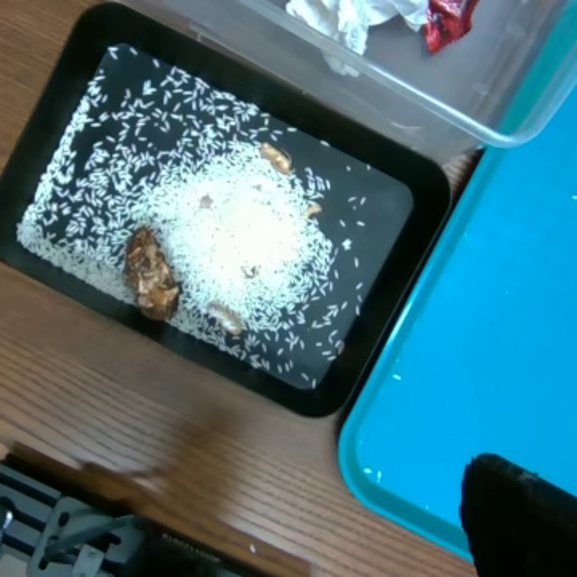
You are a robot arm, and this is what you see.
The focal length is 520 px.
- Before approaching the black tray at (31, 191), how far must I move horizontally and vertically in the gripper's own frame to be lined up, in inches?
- You'd move 5.3 in to the left and 1.2 in down.
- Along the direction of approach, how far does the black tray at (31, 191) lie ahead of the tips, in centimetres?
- 30.0 cm from the fingertips.
